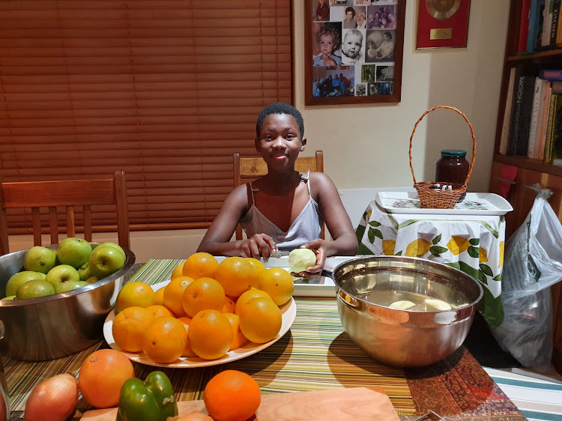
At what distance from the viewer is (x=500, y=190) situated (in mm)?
2092

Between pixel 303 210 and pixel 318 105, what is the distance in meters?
0.88

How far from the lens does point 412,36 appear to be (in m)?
2.03

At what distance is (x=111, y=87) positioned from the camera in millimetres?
2090

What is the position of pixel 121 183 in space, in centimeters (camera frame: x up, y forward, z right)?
(9, 129, -55)

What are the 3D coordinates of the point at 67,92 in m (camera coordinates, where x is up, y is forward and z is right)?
(0.66, 2.09, -1.19)

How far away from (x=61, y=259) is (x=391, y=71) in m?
1.87

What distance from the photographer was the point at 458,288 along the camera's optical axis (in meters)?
0.68

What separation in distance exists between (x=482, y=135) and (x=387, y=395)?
2.05 m

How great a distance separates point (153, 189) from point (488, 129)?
6.53 ft

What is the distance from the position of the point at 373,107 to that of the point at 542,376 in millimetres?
1516

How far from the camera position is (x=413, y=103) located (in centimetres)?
213

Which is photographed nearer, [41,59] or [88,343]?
[88,343]

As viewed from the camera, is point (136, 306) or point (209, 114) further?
point (209, 114)

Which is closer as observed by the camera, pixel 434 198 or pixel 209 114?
pixel 434 198

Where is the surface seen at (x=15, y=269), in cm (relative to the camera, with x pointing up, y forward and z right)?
(-13, 81, -58)

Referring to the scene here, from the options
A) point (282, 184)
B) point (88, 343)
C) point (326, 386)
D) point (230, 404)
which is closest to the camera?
point (230, 404)

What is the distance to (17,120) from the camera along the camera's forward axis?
2121 mm

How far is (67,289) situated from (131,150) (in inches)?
66.0

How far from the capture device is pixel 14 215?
7.27 feet

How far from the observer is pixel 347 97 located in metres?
2.09

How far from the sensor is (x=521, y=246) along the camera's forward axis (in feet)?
5.60

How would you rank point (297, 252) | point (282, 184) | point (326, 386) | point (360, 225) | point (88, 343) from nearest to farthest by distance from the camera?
point (326, 386) → point (88, 343) → point (297, 252) → point (282, 184) → point (360, 225)
